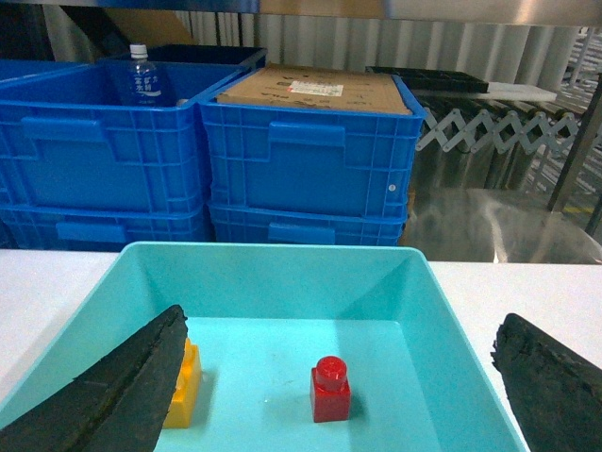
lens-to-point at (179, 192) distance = 55 cm.
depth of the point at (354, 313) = 44 cm.
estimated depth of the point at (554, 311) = 48 cm.
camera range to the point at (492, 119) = 138 cm.
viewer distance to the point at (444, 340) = 32 cm.
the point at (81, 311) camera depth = 30 cm.
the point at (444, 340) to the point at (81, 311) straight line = 30 cm.
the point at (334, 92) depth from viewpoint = 68 cm.
